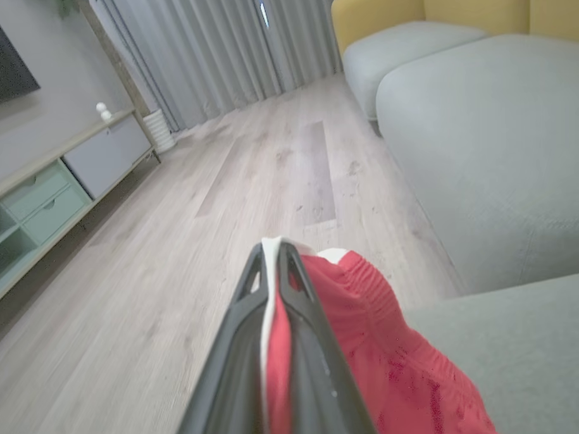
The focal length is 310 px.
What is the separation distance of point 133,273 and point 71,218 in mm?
716

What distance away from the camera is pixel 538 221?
45.3 cm

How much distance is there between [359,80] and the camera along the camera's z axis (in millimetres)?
1662

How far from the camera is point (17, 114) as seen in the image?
6.179 feet

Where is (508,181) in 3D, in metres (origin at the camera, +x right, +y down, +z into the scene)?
(0.361, -0.059, 0.524)

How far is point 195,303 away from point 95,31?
104.39 inches

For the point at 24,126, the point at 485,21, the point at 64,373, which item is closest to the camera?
the point at 64,373

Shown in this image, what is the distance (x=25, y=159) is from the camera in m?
1.879

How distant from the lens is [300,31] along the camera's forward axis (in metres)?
3.074

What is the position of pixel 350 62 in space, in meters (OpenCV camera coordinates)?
(0.383, -0.966, 1.979)

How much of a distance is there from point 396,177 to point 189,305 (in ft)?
3.143

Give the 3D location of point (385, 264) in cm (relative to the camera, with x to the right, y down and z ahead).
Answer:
(28.5, 14.3, 93.6)

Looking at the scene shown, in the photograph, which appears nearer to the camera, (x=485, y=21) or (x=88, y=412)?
(x=88, y=412)

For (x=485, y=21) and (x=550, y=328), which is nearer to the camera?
(x=550, y=328)

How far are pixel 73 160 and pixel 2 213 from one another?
20.44 inches

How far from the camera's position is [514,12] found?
4.097ft

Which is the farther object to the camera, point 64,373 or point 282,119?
point 282,119

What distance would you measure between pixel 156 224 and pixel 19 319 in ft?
2.558

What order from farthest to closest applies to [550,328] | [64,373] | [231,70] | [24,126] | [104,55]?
[231,70] → [104,55] → [24,126] → [64,373] → [550,328]

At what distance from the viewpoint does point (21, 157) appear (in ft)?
6.072

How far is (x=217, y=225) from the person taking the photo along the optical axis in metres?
1.455

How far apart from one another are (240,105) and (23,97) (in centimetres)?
200.2

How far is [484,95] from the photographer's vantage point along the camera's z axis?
2.534ft
